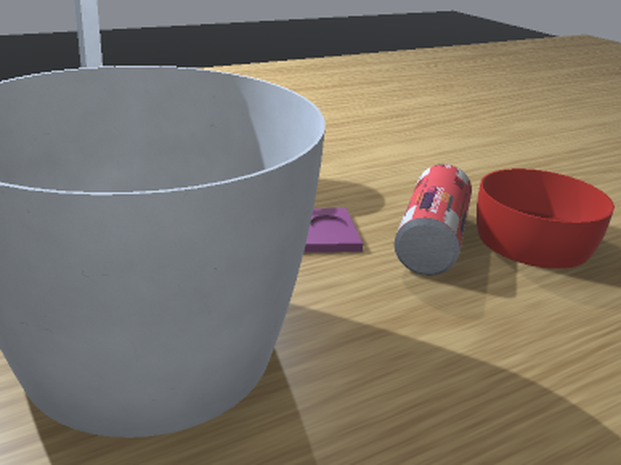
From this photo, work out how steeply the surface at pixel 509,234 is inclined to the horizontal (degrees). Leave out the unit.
84
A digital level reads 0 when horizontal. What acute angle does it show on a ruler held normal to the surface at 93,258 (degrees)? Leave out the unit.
5
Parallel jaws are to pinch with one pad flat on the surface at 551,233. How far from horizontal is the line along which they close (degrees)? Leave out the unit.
2
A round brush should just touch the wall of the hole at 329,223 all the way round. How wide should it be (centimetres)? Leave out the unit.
4
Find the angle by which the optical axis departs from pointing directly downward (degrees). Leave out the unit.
62
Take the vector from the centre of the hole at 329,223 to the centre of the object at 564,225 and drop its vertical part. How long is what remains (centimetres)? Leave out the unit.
19
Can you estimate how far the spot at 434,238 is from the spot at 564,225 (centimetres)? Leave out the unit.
11
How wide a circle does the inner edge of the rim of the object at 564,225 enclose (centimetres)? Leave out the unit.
11
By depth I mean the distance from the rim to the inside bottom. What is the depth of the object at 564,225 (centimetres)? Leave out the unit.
4
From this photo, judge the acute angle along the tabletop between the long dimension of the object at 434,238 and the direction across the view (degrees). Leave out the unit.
73
